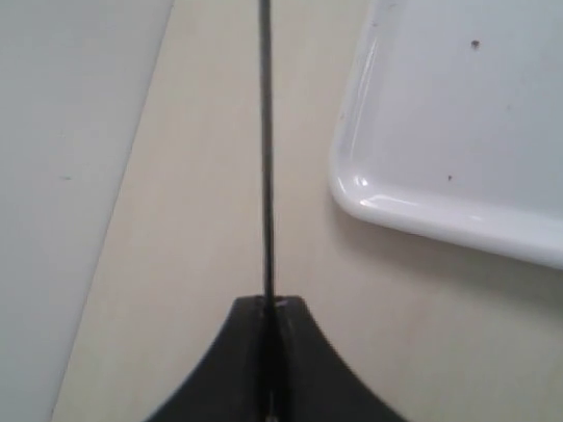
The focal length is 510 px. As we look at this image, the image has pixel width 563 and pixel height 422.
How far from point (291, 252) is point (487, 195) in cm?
10.4

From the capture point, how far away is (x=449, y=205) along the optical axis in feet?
0.72

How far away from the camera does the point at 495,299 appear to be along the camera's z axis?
202mm

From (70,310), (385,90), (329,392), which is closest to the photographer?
(329,392)

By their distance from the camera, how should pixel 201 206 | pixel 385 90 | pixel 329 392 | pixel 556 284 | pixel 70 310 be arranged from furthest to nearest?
pixel 70 310 → pixel 201 206 → pixel 385 90 → pixel 556 284 → pixel 329 392

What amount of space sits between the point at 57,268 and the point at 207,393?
35.6 centimetres

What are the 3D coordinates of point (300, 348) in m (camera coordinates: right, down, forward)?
(0.003, 0.024, 0.091)

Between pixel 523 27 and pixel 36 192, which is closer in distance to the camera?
pixel 523 27

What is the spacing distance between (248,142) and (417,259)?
5.37 inches

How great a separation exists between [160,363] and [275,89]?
0.19m

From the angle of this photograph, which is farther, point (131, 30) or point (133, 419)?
point (131, 30)

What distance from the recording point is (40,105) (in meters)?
0.36

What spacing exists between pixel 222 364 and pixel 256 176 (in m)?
0.22

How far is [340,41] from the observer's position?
0.923 ft

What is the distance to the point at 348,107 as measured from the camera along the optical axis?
0.26m

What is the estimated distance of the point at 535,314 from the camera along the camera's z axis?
192mm

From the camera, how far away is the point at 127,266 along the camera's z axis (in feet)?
1.25

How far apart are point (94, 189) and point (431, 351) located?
289mm

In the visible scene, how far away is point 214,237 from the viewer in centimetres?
32.0

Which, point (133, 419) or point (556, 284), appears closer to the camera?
point (556, 284)

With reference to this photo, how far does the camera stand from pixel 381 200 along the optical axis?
0.24 metres

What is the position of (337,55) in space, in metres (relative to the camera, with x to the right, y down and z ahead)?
(0.031, -0.085, 0.281)

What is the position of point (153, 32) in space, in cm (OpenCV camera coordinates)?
(-10.3, -14.4, 40.8)
